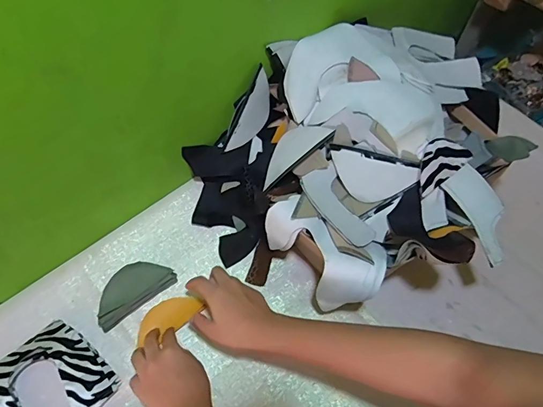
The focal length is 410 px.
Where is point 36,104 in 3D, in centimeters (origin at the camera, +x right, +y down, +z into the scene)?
(-24.0, -10.2, 41.4)

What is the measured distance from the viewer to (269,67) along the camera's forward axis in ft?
2.019

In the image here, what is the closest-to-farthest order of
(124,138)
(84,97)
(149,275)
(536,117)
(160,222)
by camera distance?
(84,97) → (124,138) → (149,275) → (160,222) → (536,117)

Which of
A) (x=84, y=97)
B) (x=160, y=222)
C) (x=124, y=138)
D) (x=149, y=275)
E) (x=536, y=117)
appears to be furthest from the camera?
(x=536, y=117)

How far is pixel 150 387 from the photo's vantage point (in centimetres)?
46.2

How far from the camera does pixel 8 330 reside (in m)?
0.575

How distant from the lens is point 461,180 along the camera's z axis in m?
0.540

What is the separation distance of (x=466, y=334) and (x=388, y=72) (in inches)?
15.66

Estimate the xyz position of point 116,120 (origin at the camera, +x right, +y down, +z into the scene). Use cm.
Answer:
(-18.8, -10.1, 48.9)

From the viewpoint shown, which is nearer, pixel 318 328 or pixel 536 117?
pixel 318 328

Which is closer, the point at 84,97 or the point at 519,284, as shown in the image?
the point at 84,97

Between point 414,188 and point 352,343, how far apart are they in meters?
0.230

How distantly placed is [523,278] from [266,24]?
53.3 cm

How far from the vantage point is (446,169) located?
0.535 m

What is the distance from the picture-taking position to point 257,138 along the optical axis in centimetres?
66.5

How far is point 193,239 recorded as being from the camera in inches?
24.87

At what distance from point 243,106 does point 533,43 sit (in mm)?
912

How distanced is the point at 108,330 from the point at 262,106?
0.402 meters

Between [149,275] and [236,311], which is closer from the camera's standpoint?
[236,311]

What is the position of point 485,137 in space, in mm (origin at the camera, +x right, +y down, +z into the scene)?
(325, -99, 613)

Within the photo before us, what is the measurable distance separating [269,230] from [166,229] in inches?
7.12

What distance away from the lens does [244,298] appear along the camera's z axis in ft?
1.590

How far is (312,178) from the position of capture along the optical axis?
0.559m
